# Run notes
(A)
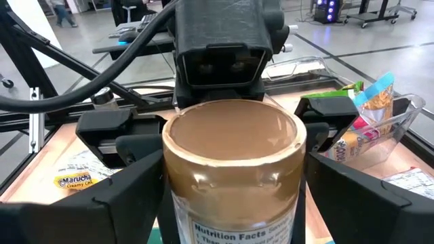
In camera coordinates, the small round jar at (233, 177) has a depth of 7 centimetres.
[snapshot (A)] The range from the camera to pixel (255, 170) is 7 centimetres.
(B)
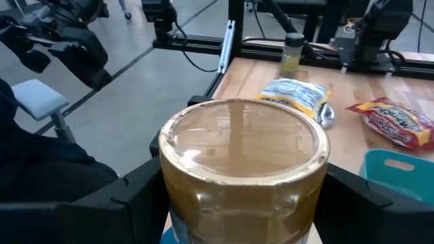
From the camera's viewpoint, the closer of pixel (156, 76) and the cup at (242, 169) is the cup at (242, 169).
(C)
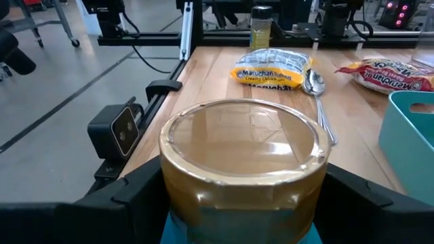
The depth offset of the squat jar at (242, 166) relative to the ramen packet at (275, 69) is -29 centimetres.
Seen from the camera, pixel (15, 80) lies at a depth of 247 centimetres.
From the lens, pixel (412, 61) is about 48 centimetres away.
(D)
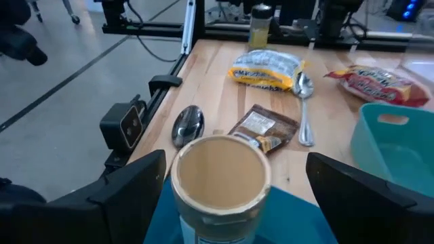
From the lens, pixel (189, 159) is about 14 centimetres away.
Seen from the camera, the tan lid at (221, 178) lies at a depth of 13 centimetres.
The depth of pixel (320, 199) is 9 centimetres.
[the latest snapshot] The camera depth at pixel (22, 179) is 122 centimetres.
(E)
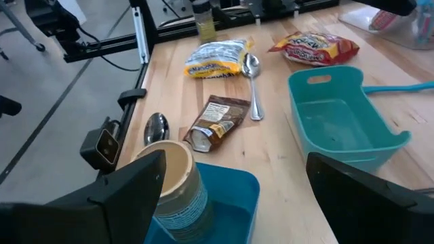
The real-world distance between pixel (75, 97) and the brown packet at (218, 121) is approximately 239 centimetres.
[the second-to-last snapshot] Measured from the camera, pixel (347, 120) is 35 centimetres away.
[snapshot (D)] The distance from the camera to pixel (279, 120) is 34 centimetres.
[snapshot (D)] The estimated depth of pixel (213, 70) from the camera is 48 centimetres.
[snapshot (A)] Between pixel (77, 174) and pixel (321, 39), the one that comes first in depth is pixel (77, 174).
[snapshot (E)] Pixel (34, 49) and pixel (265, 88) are 445 centimetres apart.
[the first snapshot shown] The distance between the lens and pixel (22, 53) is 47 centimetres.
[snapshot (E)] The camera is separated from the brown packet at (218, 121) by 34 centimetres.
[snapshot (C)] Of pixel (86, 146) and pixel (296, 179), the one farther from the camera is pixel (86, 146).
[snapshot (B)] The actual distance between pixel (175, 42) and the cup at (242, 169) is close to 72 centimetres.
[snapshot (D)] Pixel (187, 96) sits 39 centimetres from the camera.
